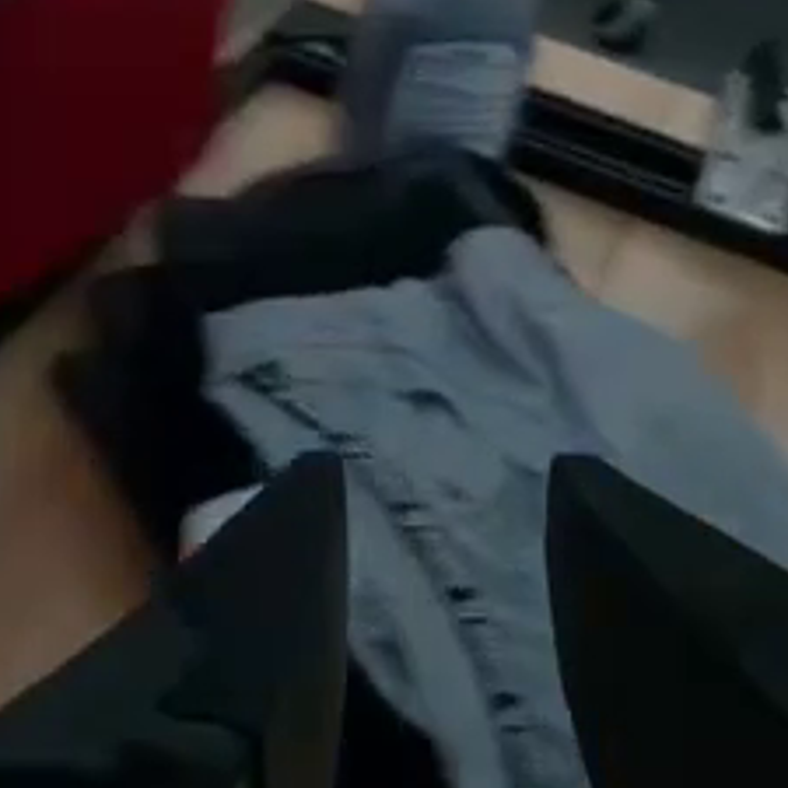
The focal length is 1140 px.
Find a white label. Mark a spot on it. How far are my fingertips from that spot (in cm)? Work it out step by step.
Where the fingertips would meet: pixel (460, 514), depth ≈ 11.0 cm
White label: pixel (460, 92), depth ≈ 59.1 cm
Forward = object depth - fingertip depth = 59.1 - 11.0 = 48.1 cm
Right of the fingertips ≈ 4.5 cm
Down from the fingertips ≈ -13.5 cm
Distance = √(forward² + right² + down²) = √(48.1² + 4.5² + (-13.5)²) = 50.2 cm
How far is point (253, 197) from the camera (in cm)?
53.6
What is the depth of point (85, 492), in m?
0.47
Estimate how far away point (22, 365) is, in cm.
51.7
